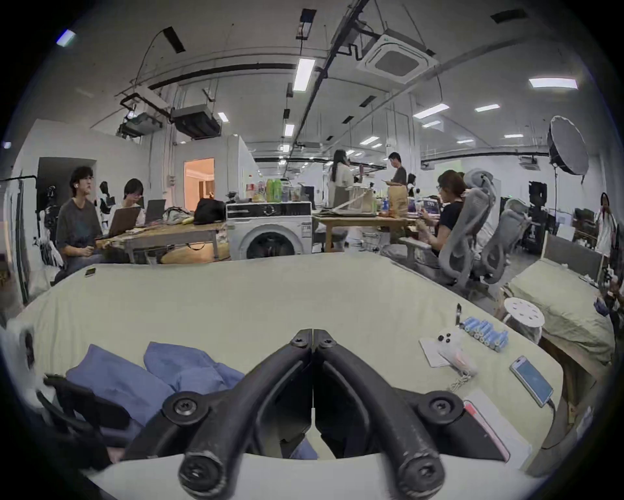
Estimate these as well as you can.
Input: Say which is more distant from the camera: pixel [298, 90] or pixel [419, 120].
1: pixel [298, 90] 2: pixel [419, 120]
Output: 2
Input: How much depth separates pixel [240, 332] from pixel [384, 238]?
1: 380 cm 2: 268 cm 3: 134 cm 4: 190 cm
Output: 1
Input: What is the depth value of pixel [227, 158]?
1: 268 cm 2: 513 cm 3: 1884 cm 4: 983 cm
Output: 2
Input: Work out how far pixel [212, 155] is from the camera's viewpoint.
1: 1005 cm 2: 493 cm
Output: 2
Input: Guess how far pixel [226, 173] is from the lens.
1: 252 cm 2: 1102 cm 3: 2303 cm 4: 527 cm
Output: 4
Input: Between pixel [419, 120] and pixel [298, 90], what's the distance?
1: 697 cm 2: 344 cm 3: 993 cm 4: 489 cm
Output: 4
